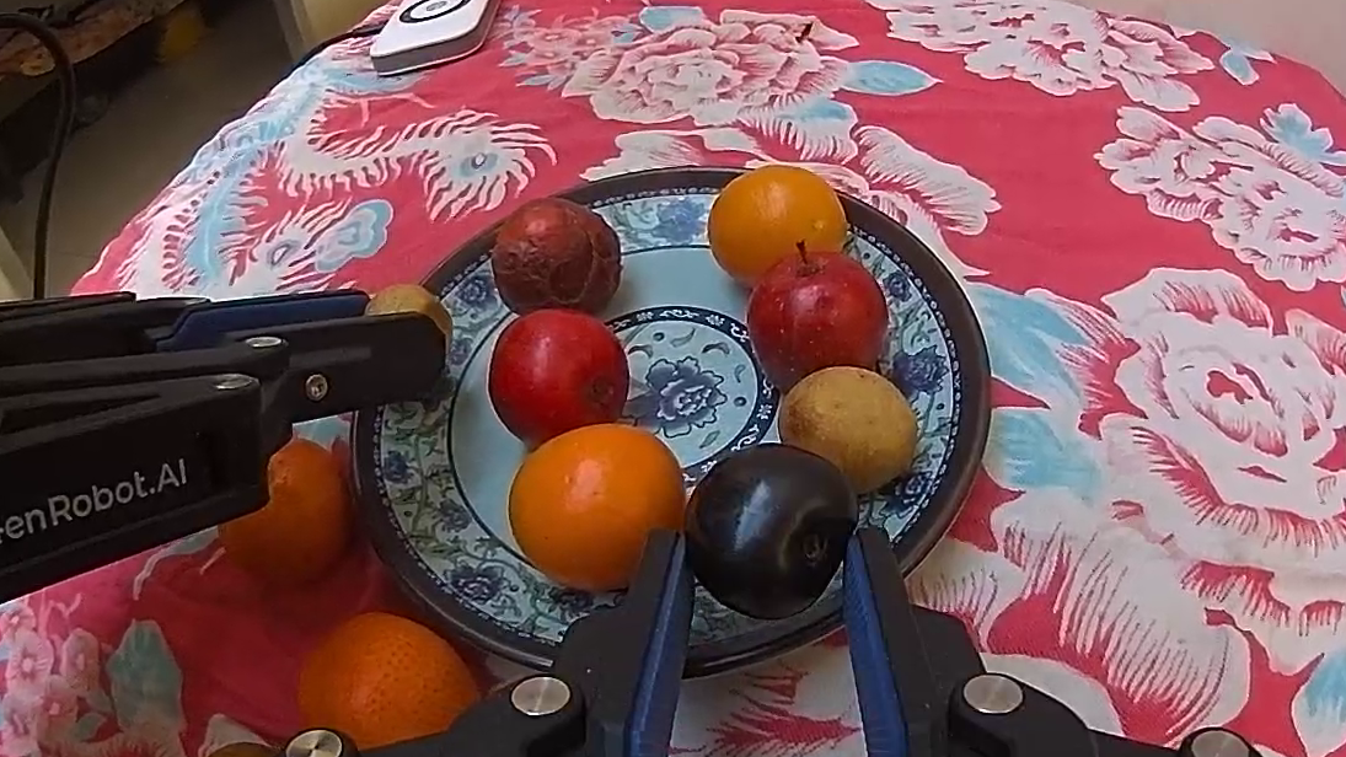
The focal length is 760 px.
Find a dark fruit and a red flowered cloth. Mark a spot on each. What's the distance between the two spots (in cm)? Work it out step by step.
Dark fruit: at (767, 527), depth: about 11.0 cm
Red flowered cloth: at (1259, 499), depth: about 15.2 cm
Difference in the image plane: about 11.7 cm
Depth difference = 15.2 - 11.0 = 4.2 cm
Total distance = sqrt(difference in the image plane^2 + depth difference^2) = sqrt(11.7^2 + 4.2^2) = 12.4 cm
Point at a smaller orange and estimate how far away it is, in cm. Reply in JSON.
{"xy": [377, 677], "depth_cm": 10.5}
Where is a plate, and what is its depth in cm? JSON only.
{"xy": [433, 466], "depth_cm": 16.3}
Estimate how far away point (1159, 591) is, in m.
0.14
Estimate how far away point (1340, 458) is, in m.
0.16
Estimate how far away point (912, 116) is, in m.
0.27
